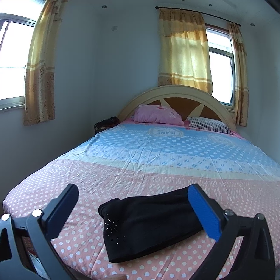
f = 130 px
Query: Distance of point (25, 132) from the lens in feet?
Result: About 2.9 ft.
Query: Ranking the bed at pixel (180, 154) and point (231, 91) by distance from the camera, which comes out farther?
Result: Point (231, 91).
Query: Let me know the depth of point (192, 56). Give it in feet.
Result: About 5.4 ft.
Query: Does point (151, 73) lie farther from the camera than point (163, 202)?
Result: Yes.
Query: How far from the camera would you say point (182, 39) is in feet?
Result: About 5.1 ft.
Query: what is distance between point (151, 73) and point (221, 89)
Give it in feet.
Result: About 3.9 ft.
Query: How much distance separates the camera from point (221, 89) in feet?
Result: About 5.8 ft.
